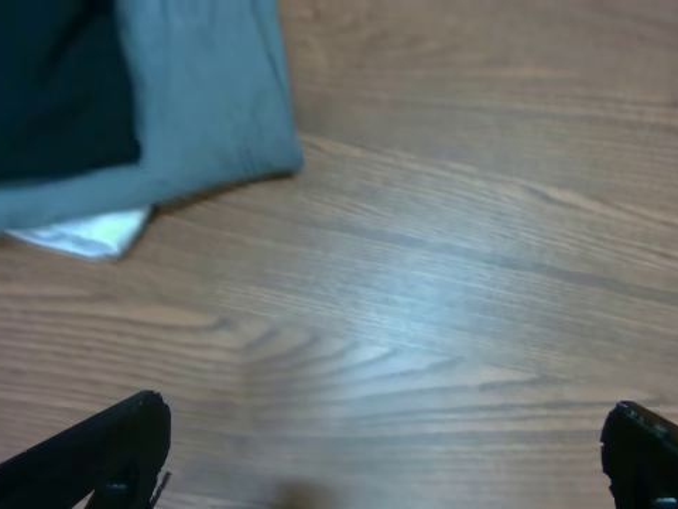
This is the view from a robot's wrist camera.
Input: Tell me whether the white cloth at [78, 232] is left or right of the end effector.
Output: left
Input: How much further along its pointing direction must the tool tip go to reach the level of the white cloth at [78, 232]? Answer in millimeters.
Output: 213
